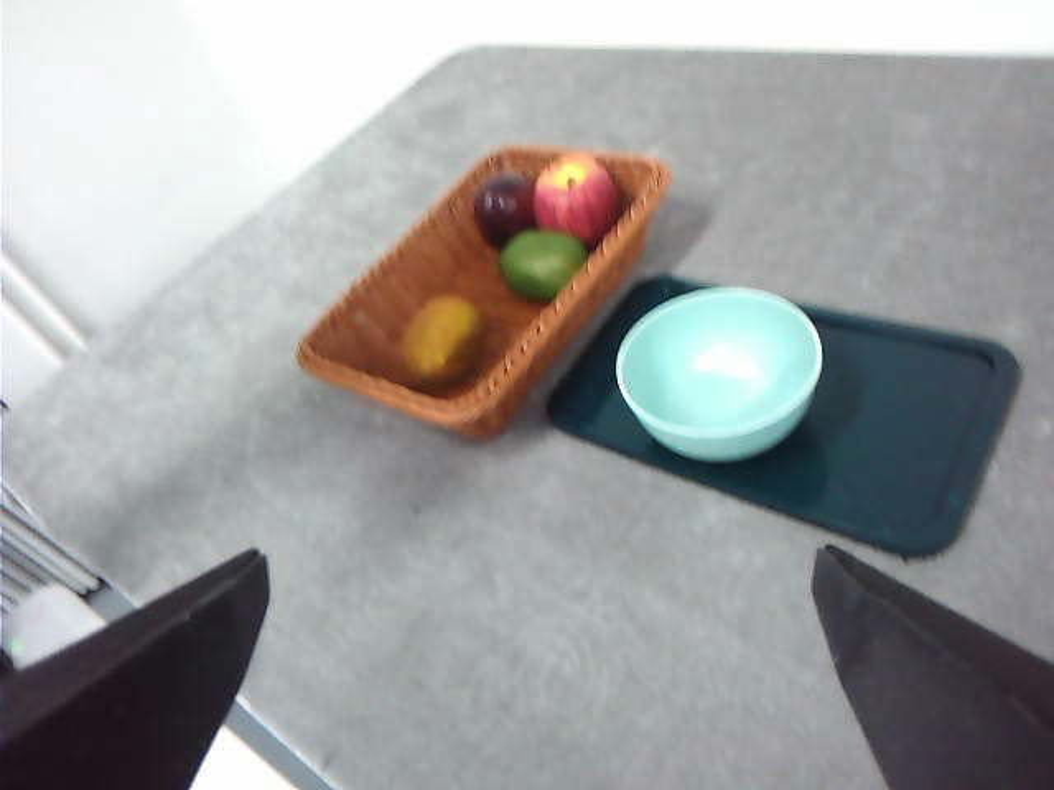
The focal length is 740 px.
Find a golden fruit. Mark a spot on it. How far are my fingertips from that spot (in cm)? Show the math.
Where the fingertips would meet: at (546, 571), depth ≈ 12.3 cm
Golden fruit: at (442, 338), depth ≈ 54.2 cm
Ahead = object depth − fingertip depth = 54.2 − 12.3 = 41.9 cm
Right of the fingertips ≈ -7.3 cm
Down from the fingertips ≈ -7.0 cm
Straight-line distance = √(ahead² + right² + down²) = √(41.9² + (-7.3)² + (-7.0)²) = 43.1 cm
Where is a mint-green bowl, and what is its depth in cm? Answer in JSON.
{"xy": [720, 372], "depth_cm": 49.7}
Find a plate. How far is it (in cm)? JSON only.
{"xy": [923, 428], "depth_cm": 44.0}
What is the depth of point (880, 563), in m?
0.397
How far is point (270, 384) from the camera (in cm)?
64.5
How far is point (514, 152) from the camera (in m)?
0.668
